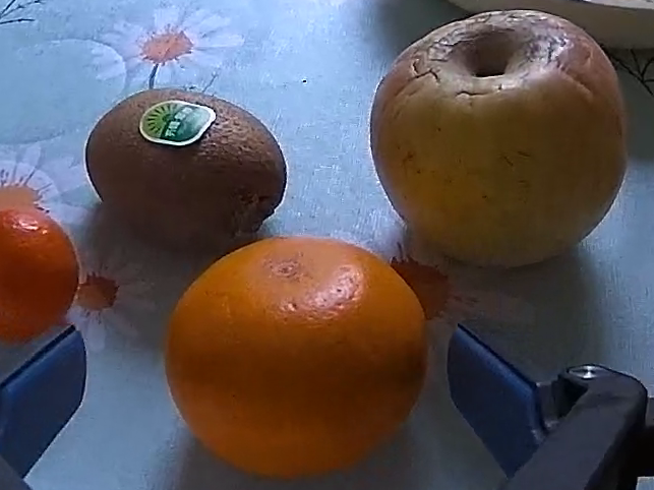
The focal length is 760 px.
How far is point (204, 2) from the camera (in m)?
0.338
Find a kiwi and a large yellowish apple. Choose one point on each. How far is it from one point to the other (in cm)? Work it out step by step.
Kiwi: at (207, 191), depth: about 20.6 cm
Large yellowish apple: at (495, 127), depth: about 17.6 cm
Offset across the image: about 7.3 cm
Depth offset = 20.6 - 17.6 = 3.0 cm
Straight-line distance = sqrt(offset across the image^2 + depth offset^2) = sqrt(7.3^2 + 3.0^2) = 7.9 cm
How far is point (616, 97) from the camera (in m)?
0.183
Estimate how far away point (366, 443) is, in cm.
15.3
